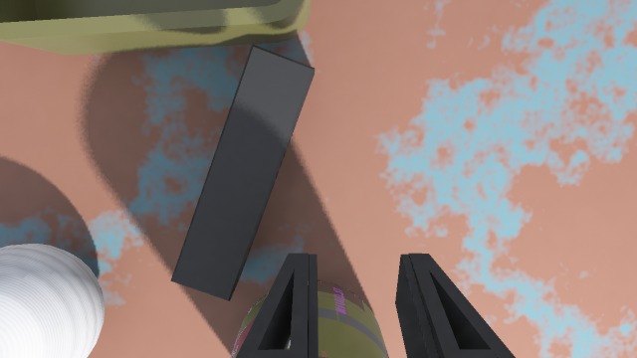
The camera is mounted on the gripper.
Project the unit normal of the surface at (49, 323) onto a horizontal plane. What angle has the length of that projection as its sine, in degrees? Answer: 50°.
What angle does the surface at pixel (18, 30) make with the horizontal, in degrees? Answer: 0°.
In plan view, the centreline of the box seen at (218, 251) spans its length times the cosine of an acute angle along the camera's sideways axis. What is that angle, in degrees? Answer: 69°.
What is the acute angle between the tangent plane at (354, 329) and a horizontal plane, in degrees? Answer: 90°.
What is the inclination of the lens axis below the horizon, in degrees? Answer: 81°.
